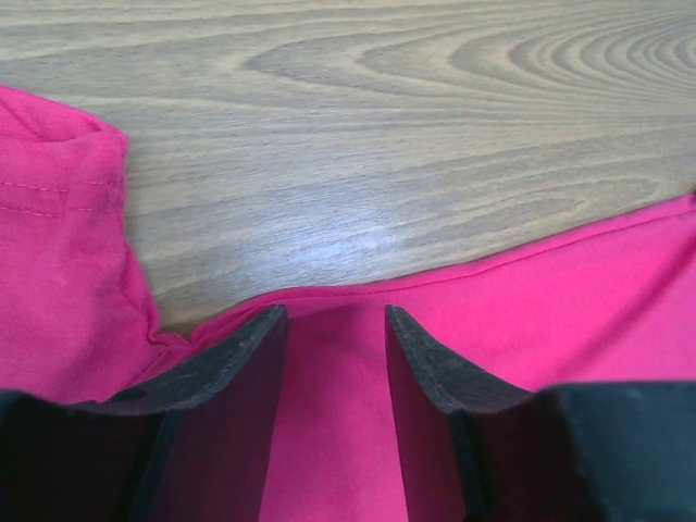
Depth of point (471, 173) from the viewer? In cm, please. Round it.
19cm.

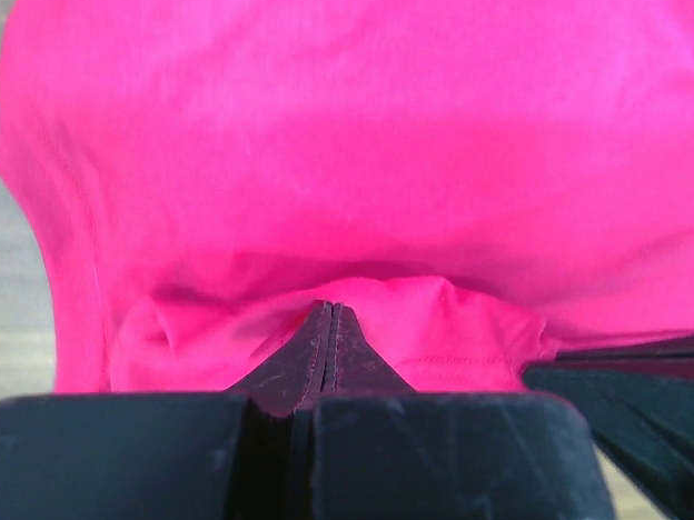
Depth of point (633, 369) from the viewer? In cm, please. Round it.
17cm.

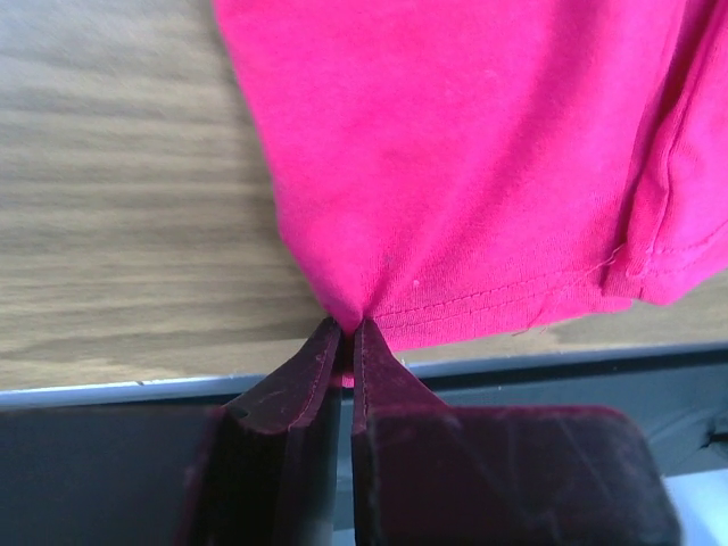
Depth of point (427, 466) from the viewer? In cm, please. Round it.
3cm.

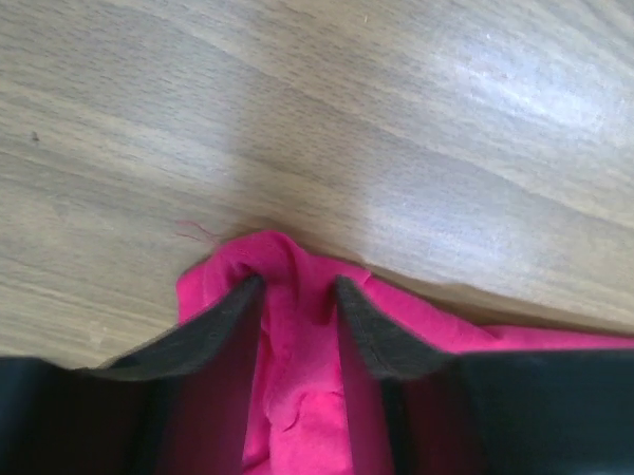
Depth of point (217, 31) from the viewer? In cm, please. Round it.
13cm.

